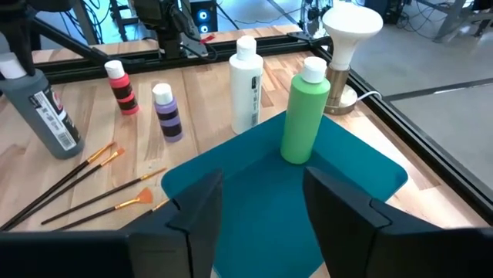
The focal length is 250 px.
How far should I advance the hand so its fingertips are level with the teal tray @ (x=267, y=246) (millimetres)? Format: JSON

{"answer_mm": 145}

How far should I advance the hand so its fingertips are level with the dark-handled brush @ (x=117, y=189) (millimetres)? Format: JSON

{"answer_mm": 212}

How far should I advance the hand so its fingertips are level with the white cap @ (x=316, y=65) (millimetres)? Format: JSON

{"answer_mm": 212}

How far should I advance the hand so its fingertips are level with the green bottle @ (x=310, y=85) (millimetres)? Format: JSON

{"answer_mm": 216}

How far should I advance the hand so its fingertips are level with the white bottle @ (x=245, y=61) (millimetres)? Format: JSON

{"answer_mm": 272}

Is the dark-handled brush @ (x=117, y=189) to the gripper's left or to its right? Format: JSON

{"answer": "left"}

